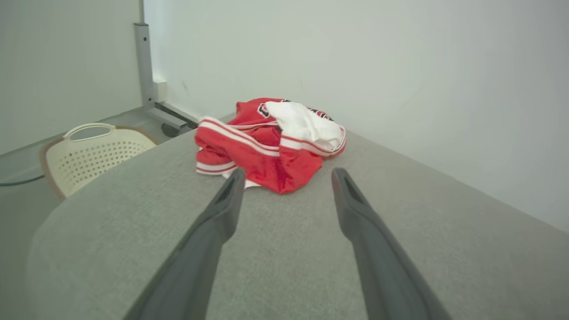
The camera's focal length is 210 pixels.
Operator: For a two-finger grasp, how wide is the garment at (295, 138) in inches? Digits only.
Robot: 7.2
Operator: How do the garment at (295, 138) and the handle at (95, 125) compare, which is closer to the camera?
Robot: garment
